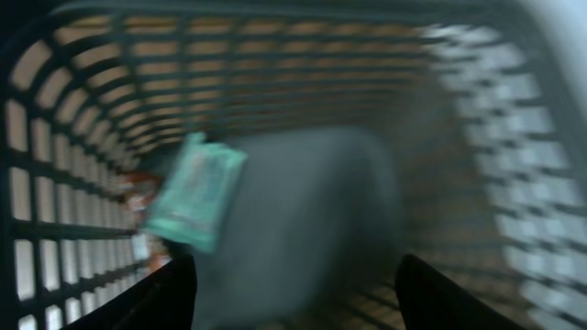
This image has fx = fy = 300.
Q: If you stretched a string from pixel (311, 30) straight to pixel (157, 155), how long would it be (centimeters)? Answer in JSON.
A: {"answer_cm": 24.9}
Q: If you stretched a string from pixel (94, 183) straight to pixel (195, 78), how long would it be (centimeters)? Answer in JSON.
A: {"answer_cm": 12.2}
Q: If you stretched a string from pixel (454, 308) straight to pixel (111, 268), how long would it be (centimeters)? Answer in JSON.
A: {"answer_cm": 27.5}
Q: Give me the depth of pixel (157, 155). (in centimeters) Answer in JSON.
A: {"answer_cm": 36.5}
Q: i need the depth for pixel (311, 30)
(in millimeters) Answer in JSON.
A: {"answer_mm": 218}
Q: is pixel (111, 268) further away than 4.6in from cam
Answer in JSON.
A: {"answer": true}
